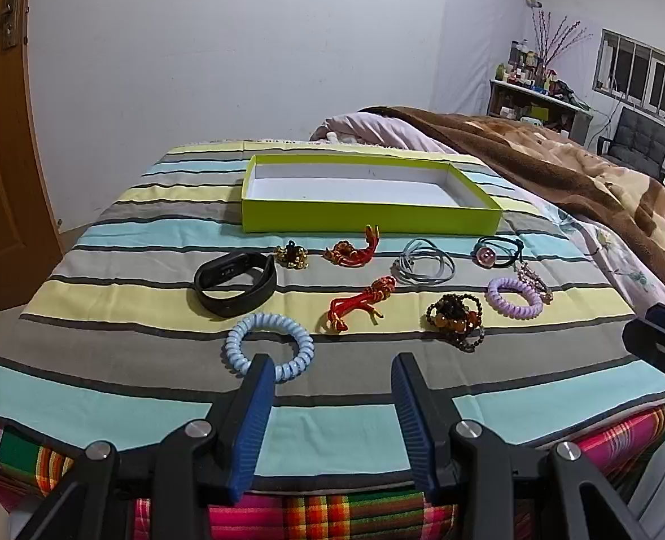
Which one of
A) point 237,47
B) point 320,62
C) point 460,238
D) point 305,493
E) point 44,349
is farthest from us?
point 320,62

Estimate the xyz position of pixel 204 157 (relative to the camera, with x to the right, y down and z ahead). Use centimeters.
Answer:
(-20.6, -18.1, 51.0)

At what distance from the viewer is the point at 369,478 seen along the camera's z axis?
0.146 metres

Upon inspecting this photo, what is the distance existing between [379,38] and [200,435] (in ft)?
6.131

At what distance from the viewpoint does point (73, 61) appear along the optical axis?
809 mm

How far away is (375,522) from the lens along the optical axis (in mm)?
132

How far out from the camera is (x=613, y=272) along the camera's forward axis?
18.30 inches

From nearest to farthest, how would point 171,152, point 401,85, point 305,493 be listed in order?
1. point 305,493
2. point 171,152
3. point 401,85

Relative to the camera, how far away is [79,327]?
203 mm

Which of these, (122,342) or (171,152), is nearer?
(122,342)

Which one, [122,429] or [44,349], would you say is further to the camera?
[44,349]

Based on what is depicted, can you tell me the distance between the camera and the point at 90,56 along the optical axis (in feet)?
2.760

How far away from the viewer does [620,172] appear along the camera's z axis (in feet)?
2.821

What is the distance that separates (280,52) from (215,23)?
0.319 meters

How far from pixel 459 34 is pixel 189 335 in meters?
2.326

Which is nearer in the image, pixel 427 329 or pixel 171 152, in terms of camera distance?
pixel 427 329

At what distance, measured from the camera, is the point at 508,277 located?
0.293 m

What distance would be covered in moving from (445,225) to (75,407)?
0.359 metres

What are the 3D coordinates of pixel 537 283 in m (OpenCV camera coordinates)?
(0.201, 0.013, 0.299)

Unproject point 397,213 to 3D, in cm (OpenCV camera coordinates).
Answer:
(6.3, -5.5, 33.4)

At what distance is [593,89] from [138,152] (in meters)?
2.941

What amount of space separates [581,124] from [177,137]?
2543 mm

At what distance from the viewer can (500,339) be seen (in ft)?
0.768
